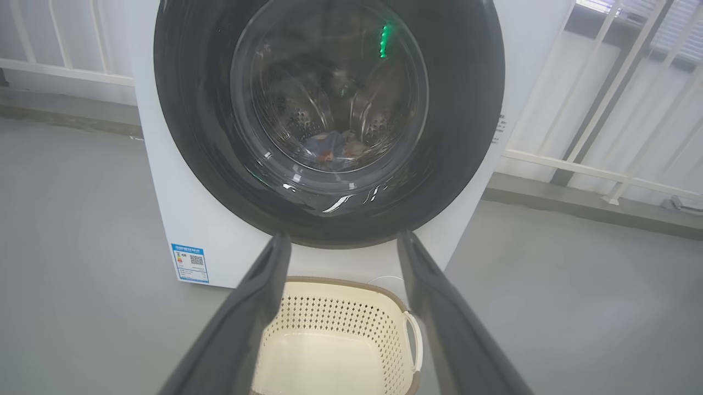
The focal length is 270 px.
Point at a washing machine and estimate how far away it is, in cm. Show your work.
Location: (403, 105)
Edges: (146, 146), (503, 146)
Span in pixels = 503 - 146 = 357 px
Real span ~ 57.2 cm
Depth = focal length * real span / span in pixels = 270 * 57.2 / 357 = 43.3 cm
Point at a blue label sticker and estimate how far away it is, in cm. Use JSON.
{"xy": [189, 255], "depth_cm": 54.9}
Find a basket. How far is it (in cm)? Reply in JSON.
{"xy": [335, 338], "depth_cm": 56.0}
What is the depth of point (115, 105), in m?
1.231
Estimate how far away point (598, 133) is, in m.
1.269
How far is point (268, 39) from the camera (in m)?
0.370
